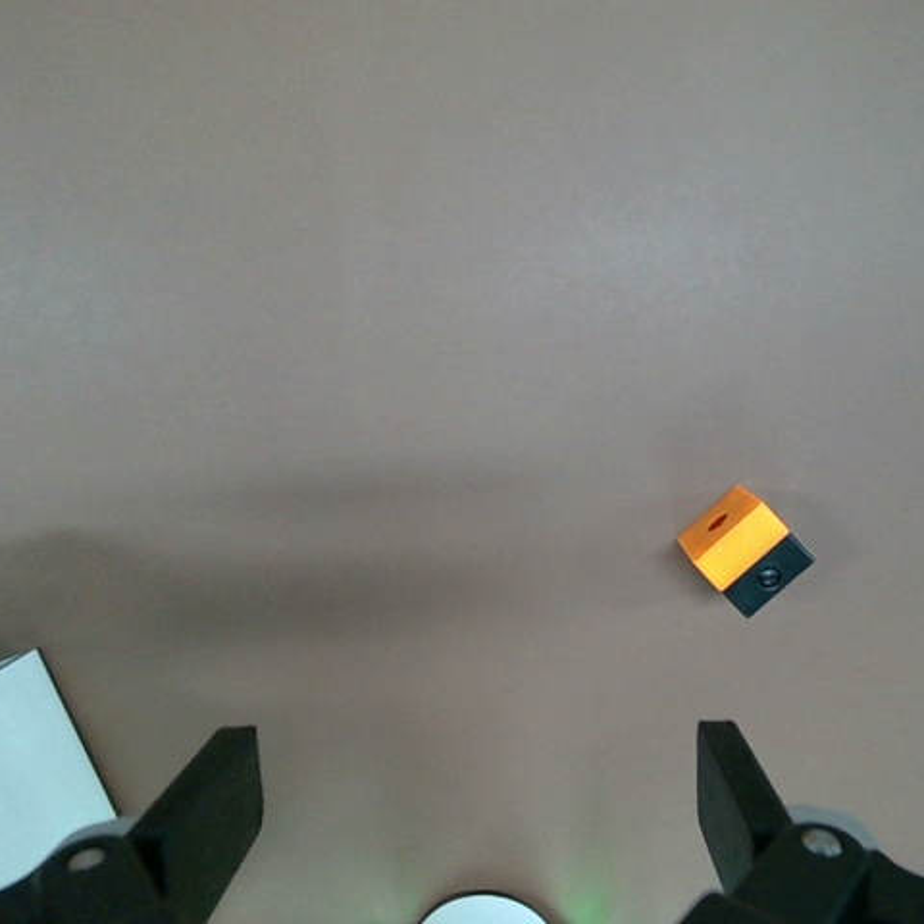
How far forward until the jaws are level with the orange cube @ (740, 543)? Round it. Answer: Around 0.41 metres to go.
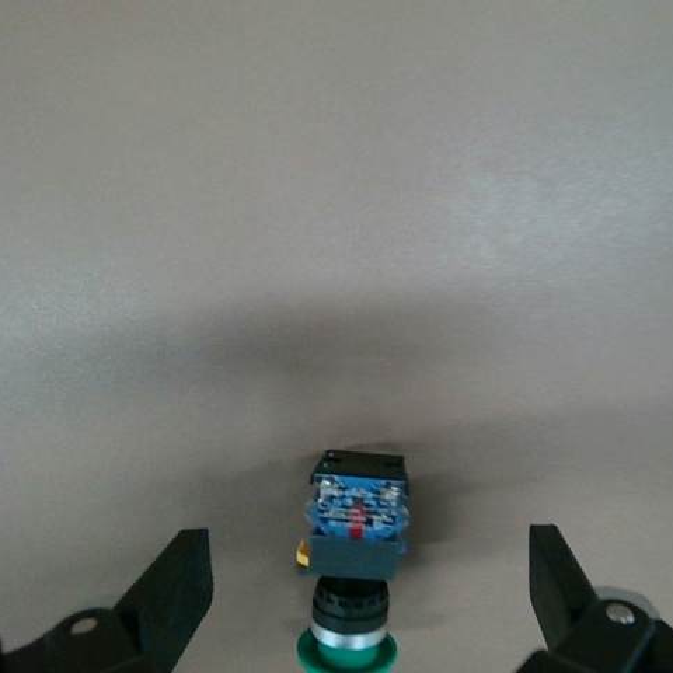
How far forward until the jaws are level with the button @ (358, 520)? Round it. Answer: Around 0.03 metres to go.
